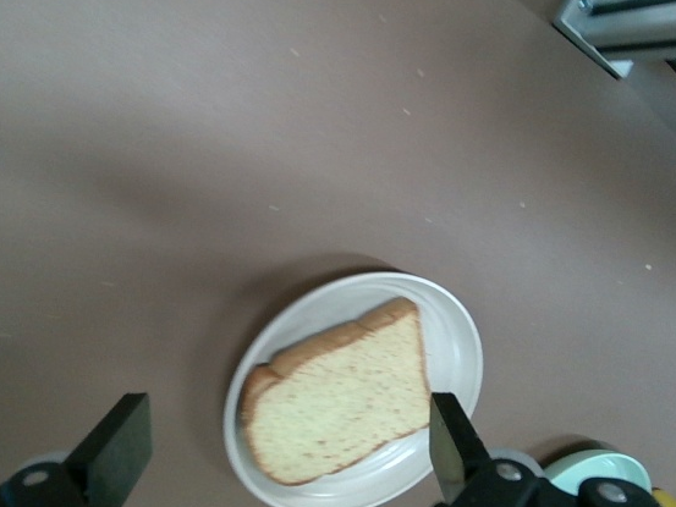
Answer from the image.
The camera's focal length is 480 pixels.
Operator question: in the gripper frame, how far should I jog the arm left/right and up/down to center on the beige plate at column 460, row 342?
right 11.9 cm, down 5.0 cm
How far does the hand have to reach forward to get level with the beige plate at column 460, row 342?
20.6 cm
